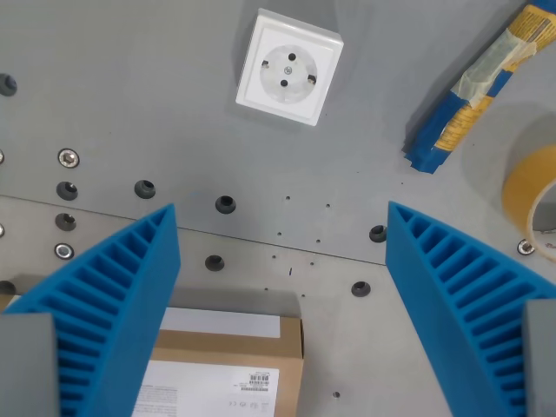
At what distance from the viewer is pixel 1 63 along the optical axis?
0.410 meters

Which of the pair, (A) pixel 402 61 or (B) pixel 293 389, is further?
(B) pixel 293 389

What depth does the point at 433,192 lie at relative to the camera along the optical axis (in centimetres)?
45.9

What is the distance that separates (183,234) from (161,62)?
15.3 centimetres

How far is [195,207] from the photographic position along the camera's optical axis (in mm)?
465

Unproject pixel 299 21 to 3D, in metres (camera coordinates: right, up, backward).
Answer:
(0.014, 0.145, -0.396)

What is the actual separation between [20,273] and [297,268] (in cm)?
25.9

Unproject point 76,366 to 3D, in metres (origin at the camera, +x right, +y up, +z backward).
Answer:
(-0.036, -0.027, -0.095)

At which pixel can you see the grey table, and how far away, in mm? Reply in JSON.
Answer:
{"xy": [156, 104], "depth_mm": 425}

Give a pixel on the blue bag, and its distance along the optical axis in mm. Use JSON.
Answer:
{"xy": [473, 95], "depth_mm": 385}

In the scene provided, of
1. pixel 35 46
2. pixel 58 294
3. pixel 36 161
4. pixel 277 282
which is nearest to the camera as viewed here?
pixel 58 294

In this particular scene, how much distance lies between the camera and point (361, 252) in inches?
19.10

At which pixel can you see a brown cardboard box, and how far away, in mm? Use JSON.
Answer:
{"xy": [234, 369], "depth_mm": 461}

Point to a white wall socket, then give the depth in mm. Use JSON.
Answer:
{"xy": [289, 67], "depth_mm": 380}

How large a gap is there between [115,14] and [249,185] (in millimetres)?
169

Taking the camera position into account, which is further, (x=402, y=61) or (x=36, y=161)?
(x=36, y=161)

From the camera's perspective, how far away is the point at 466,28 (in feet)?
1.312

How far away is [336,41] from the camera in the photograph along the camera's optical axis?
0.361m

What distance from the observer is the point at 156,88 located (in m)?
0.419

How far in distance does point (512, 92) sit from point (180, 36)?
26.4 centimetres

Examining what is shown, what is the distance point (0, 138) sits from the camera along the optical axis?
437mm
